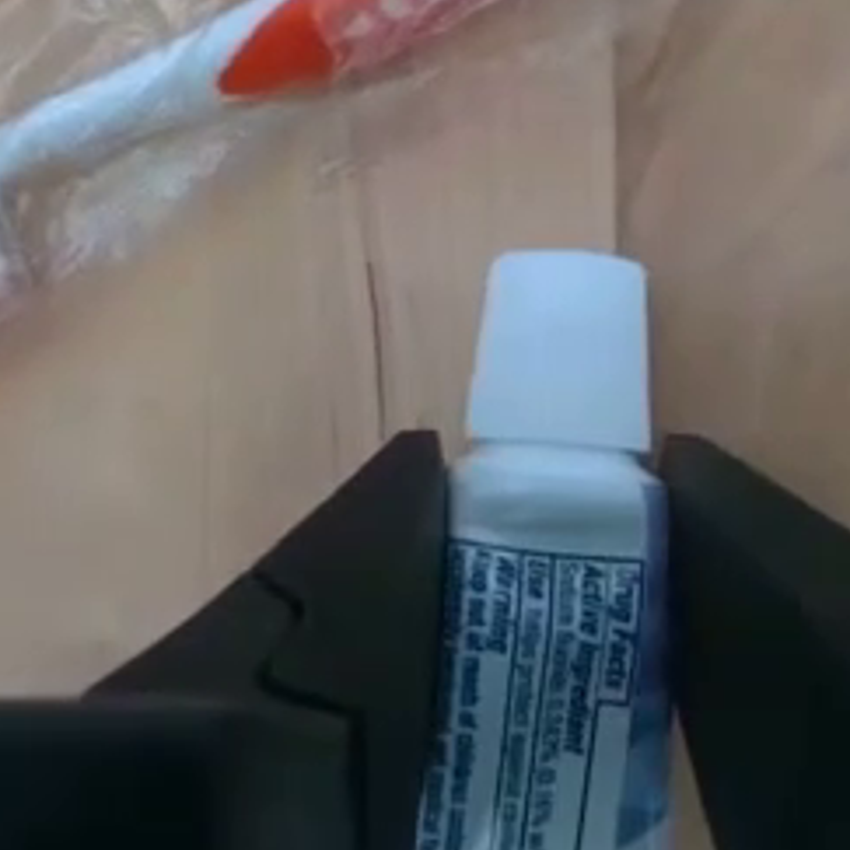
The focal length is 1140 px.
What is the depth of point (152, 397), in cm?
12.2
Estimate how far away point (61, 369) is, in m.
0.12
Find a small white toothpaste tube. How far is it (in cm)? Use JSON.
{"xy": [554, 564], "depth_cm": 8.3}
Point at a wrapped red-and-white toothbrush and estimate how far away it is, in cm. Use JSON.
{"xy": [334, 15], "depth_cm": 11.4}
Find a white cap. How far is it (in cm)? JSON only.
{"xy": [557, 358], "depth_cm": 9.1}
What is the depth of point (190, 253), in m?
0.12
